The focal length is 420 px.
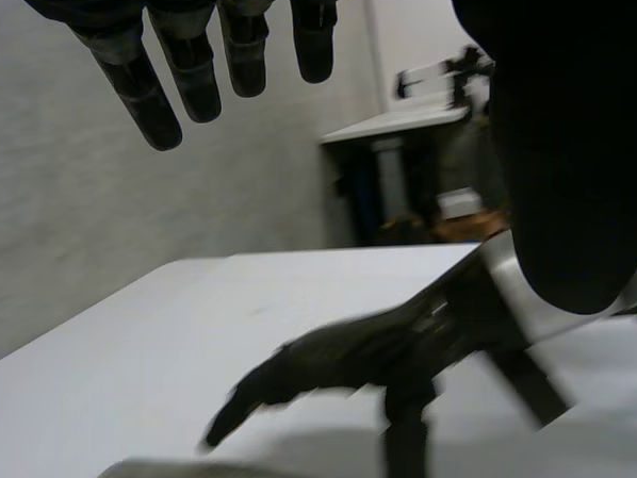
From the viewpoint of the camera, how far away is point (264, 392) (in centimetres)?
26.4

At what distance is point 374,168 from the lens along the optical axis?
6.267ft

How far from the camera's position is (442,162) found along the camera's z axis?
2.01 m

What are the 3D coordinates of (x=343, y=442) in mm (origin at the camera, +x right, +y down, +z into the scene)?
(21, 171, 347)

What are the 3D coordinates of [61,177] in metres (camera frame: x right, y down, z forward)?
(-0.464, -0.111, 0.760)

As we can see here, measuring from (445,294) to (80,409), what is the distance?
44.6 cm

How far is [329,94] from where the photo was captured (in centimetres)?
190.0

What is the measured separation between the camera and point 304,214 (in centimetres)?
162.3

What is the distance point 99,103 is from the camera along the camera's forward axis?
83.7cm

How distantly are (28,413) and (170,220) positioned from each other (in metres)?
0.57

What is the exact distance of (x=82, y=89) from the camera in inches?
31.69

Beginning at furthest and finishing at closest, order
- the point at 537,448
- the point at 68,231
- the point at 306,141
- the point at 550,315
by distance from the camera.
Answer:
the point at 306,141 > the point at 68,231 > the point at 537,448 > the point at 550,315

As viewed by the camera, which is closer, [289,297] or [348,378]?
[348,378]

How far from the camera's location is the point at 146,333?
624 mm

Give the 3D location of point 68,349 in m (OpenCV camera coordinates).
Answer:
(-0.377, 0.167, 0.633)

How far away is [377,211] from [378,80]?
2.835ft

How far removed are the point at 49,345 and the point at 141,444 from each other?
0.37 m

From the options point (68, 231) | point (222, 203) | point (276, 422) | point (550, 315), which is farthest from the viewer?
point (222, 203)

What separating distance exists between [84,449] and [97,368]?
166mm

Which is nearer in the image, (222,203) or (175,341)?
(175,341)

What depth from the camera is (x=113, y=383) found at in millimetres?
509

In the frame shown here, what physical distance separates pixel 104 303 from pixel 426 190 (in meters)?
1.46

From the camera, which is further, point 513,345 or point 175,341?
point 175,341
